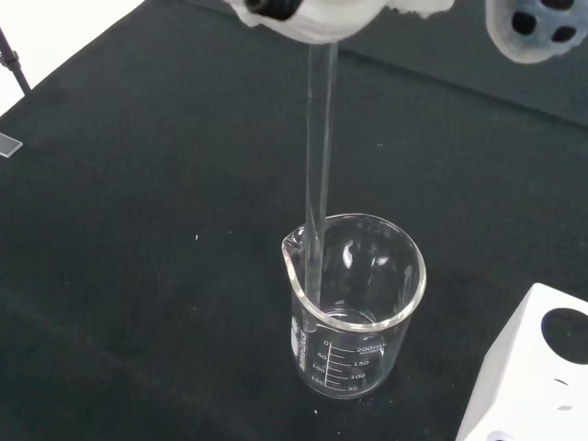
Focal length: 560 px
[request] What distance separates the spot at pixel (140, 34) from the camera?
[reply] Somewhere near 56.5 centimetres.
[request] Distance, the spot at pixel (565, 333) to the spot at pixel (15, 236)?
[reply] My estimate is 36.5 centimetres.
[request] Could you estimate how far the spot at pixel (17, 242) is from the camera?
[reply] It's about 40.9 centimetres away.
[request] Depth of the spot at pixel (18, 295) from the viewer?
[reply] That's 38.2 centimetres.
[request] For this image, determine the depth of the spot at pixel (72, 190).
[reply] I'd say 43.9 centimetres.
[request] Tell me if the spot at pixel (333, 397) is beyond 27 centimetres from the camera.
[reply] Yes.
